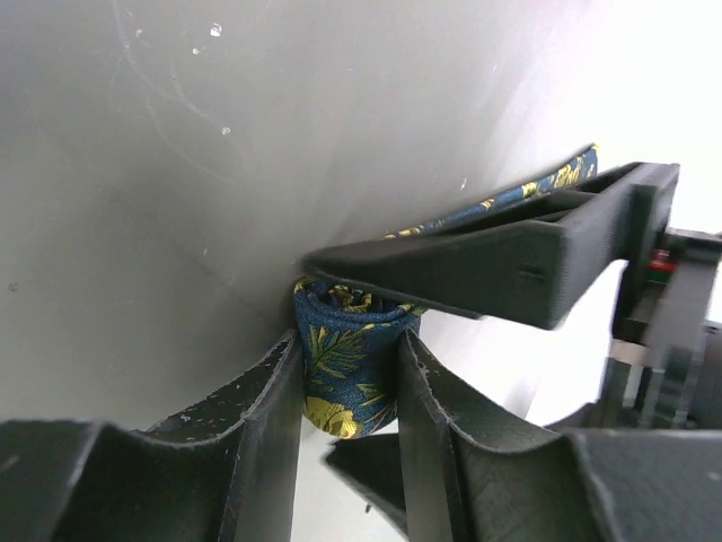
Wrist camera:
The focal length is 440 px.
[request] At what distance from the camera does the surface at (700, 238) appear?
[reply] 14.4 centimetres
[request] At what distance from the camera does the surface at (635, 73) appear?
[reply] 54.1 centimetres
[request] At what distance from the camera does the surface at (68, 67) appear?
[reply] 7.7 centimetres
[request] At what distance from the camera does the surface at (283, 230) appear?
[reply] 13.2 centimetres
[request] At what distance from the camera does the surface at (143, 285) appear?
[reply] 10.1 centimetres
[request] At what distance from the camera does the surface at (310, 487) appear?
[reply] 19.1 centimetres
